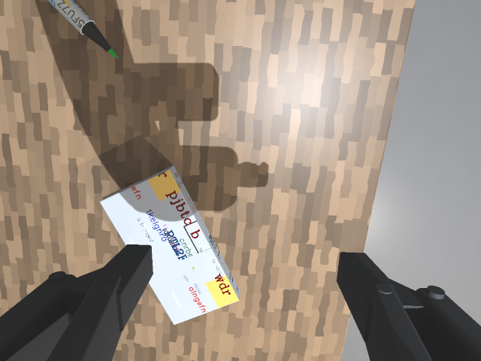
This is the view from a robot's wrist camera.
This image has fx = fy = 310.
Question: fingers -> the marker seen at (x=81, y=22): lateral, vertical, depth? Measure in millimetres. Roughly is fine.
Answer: left: 166 mm, up: 131 mm and forward: 228 mm

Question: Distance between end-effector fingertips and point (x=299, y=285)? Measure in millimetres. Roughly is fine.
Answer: 301 mm

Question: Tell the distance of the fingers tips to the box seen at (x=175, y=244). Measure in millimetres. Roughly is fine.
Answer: 260 mm

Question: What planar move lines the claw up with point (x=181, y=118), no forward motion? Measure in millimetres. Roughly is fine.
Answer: left: 74 mm and up: 36 mm

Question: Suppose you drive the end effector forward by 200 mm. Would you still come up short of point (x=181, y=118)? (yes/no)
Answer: yes

